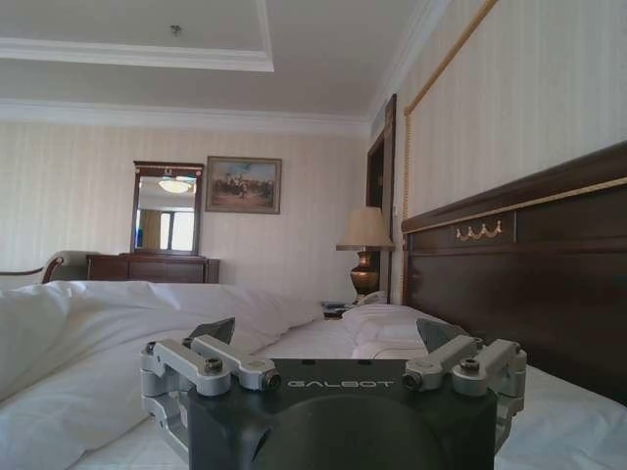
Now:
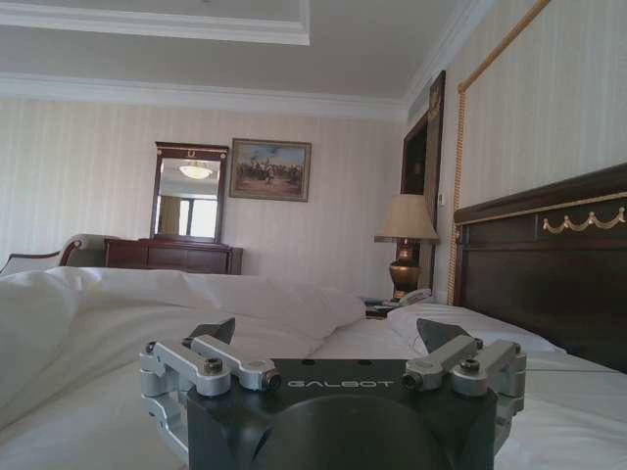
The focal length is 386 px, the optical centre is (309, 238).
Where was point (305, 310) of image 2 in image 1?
[257, 311]
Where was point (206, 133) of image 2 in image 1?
[182, 152]
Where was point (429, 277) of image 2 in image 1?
[387, 281]
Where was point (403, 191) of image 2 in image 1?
[367, 201]
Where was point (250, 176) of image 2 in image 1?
[225, 191]
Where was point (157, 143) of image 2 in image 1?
[135, 162]
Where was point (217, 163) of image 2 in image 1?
[194, 179]
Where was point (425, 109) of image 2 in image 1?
[382, 127]
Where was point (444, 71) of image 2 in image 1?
[395, 94]
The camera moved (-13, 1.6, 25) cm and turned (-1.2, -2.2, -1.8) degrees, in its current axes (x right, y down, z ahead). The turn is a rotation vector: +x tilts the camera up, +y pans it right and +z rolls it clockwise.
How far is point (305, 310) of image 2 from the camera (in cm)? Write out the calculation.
Same point in image 1: (257, 311)
Lens distortion: small
Corrected for the turn = (257, 311) rotated by (1.2, 2.2, 1.8) degrees = (270, 301)
Shift in x = 270 - 305 = -35 px
Pixels from centre = 270 - 309 = -39 px
Depth = (focal length * move right - pixels from centre * move ahead) / shift = (386 * (-13) - (-39) * 25) / (-35) = (-5018 - (-975)) / (-35) = -4043 / (-35) = 115.5 cm
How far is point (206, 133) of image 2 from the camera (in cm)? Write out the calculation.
Same point in image 1: (182, 152)
Lens distortion: small
Corrected for the turn = (182, 152) rotated by (1.2, 2.2, 1.8) degrees = (200, 141)
Shift in y = 141 - 133 = 8 px, too small to triangulate
Depth ≈ 385.6 cm
